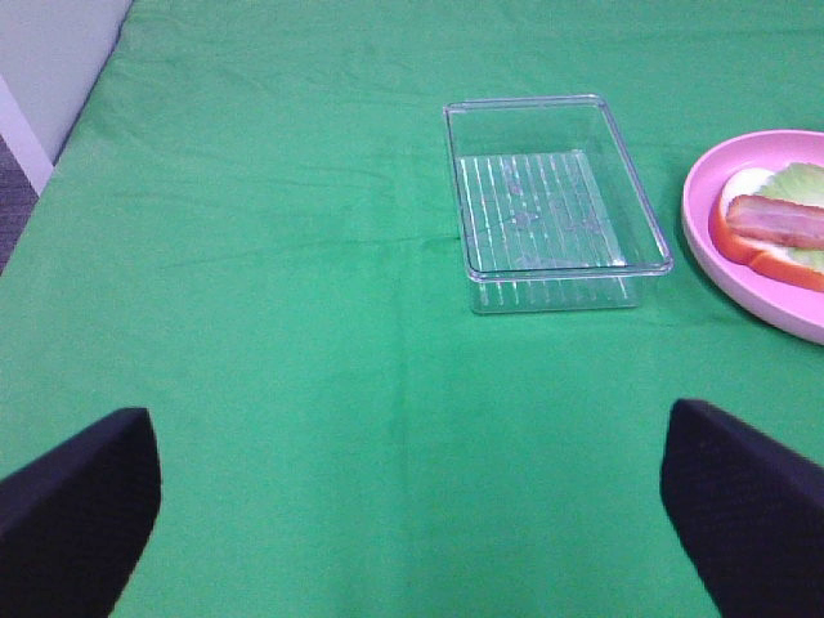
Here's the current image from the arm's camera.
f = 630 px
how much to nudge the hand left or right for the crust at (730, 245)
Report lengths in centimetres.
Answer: Right: 23.7 centimetres
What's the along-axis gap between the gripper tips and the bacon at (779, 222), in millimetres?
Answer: Approximately 326 millimetres
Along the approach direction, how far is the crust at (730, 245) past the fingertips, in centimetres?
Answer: Approximately 33.7 centimetres
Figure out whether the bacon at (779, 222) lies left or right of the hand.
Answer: Right
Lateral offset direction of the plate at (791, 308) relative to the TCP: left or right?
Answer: Right
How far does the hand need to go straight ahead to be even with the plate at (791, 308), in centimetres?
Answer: Approximately 29.8 centimetres
